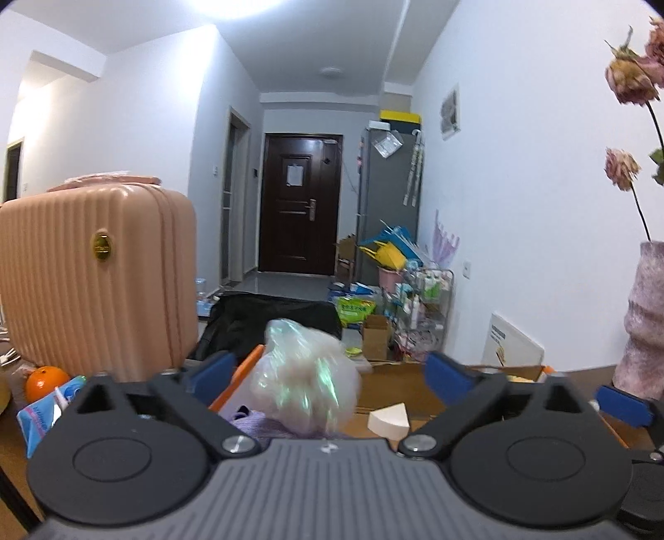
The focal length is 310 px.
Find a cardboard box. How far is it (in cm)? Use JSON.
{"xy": [377, 325], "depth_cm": 215.3}
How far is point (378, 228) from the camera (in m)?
2.75
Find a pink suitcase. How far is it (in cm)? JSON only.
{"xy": [98, 261], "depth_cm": 23.3}
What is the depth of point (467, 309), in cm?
155.1
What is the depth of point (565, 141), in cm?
72.5
